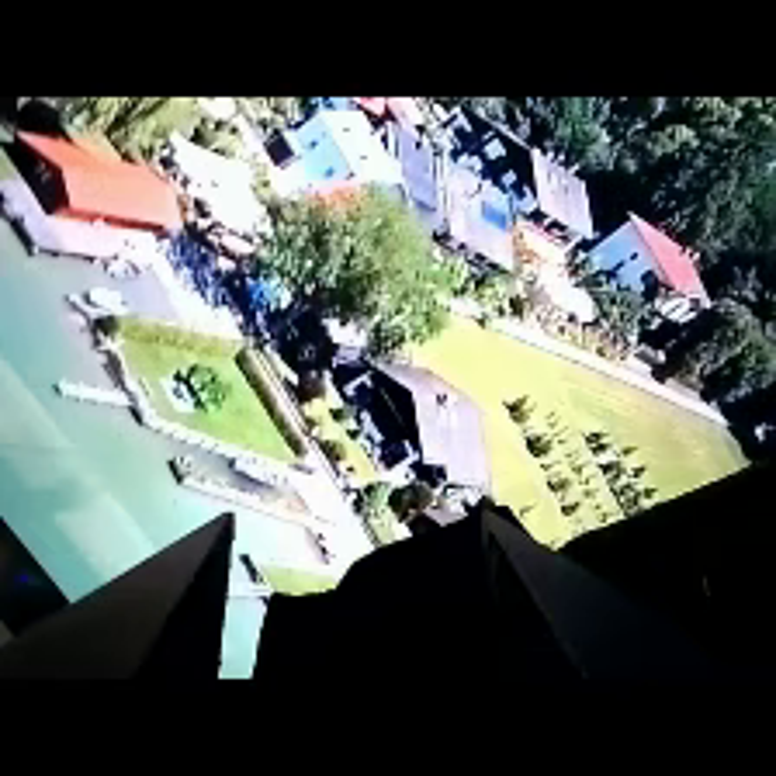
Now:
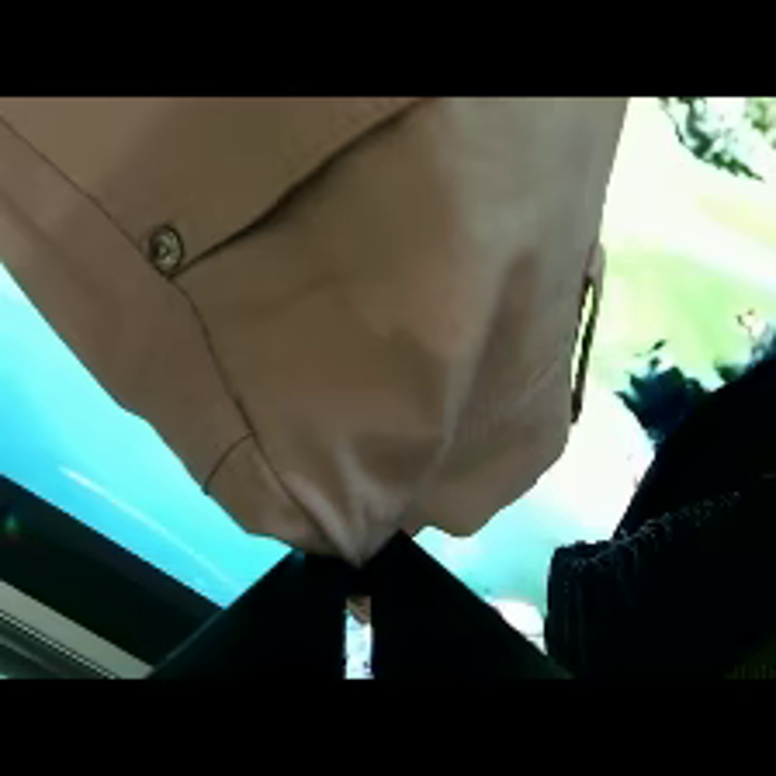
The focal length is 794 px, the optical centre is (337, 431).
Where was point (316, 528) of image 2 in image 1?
moved
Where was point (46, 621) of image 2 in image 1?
out of view
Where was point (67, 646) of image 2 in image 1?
out of view
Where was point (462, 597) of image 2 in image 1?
on the gripper
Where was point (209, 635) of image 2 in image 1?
on the gripper
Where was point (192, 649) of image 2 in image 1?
on the gripper
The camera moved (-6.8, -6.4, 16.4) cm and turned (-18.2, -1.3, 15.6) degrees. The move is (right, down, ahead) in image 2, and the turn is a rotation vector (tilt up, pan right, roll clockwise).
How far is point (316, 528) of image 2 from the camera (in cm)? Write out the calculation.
Match in image 1: it moved, so can't triangulate
Depth by eye ≈ 12.7 cm
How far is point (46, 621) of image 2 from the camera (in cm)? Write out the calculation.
Match in image 1: out of view, so can't triangulate
Depth by eye ≈ 27.0 cm
